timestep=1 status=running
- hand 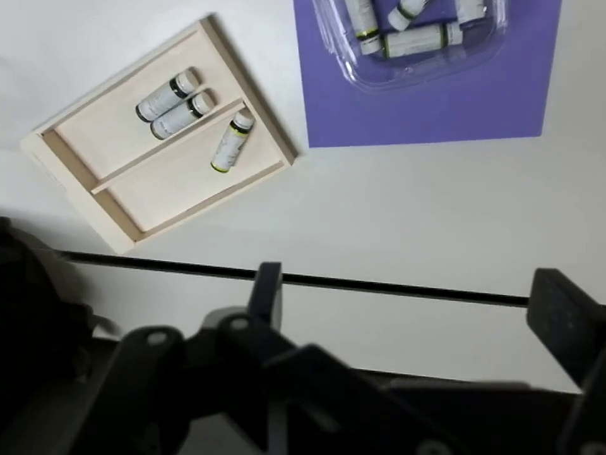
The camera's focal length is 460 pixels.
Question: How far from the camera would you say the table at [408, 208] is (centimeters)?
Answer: 57.3 cm

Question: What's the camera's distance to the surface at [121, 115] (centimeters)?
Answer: 56.4 cm

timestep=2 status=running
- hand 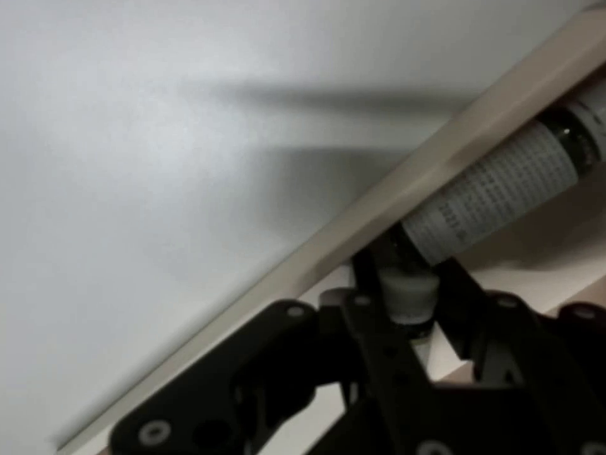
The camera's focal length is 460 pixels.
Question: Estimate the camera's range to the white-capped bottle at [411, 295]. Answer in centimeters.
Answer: 14.2 cm

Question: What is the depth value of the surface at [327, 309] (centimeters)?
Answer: 13.0 cm

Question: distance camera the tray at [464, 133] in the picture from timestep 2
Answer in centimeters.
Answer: 13.5 cm

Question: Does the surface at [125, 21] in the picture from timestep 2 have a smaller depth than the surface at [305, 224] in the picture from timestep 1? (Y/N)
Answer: Y

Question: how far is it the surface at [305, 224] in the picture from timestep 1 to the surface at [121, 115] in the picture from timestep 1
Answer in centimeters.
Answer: 25.9 cm

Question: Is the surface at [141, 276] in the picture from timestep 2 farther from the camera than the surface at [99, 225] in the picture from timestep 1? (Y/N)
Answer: N

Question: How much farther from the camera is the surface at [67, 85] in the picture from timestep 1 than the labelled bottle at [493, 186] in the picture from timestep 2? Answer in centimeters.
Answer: 41.7 cm

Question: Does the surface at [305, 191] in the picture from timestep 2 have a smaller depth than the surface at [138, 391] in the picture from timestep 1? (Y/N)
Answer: N

